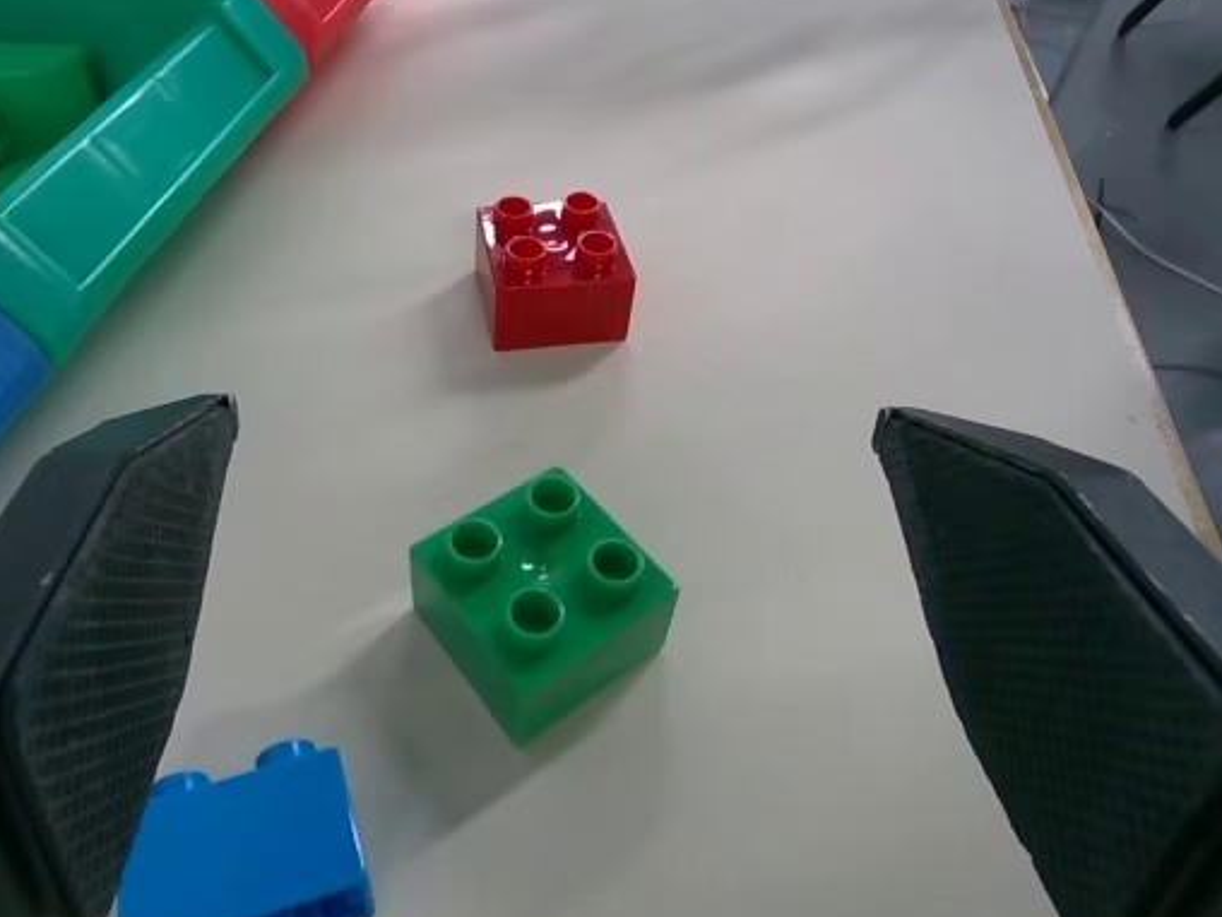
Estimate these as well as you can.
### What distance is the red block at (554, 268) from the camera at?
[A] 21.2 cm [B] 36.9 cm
[A]

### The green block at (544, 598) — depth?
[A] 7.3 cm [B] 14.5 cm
[B]

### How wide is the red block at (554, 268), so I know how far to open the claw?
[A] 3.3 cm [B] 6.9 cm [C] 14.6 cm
[A]

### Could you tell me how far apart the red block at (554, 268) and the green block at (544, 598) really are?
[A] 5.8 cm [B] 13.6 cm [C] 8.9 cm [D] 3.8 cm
[C]

